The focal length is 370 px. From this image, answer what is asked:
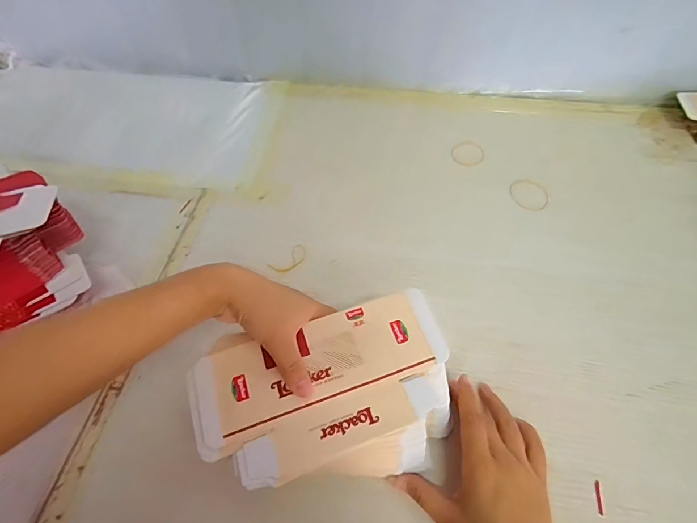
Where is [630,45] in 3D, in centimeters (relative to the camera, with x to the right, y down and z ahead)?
(41.3, -31.7, 54.2)

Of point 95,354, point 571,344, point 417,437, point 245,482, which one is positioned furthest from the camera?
point 571,344

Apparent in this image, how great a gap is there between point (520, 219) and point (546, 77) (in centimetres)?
28.2

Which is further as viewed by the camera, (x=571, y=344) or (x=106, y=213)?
(x=106, y=213)

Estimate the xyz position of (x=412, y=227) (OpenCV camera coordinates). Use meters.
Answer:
(0.081, -0.043, 0.472)

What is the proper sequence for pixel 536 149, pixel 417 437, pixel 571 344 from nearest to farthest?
pixel 417 437
pixel 571 344
pixel 536 149

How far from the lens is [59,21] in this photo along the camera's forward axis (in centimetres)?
67.1

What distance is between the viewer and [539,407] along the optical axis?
337mm

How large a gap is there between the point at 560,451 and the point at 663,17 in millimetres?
593

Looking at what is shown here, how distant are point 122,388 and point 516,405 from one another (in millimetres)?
371

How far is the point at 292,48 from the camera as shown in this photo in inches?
24.23

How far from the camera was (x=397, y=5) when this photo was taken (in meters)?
0.565

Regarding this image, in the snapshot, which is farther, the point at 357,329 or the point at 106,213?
the point at 106,213

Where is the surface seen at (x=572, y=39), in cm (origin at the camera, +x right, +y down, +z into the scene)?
(33.6, -33.2, 55.5)

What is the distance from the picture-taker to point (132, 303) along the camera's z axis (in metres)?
0.238

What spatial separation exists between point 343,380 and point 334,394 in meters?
0.012

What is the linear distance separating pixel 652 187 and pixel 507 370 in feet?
1.097

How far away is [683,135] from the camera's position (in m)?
0.560

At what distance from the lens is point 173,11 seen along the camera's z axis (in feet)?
1.927

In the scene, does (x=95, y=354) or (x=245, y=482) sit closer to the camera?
(x=95, y=354)

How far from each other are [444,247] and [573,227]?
16.0 centimetres

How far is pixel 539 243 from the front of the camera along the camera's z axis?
18.10 inches

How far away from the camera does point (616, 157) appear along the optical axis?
1.649ft
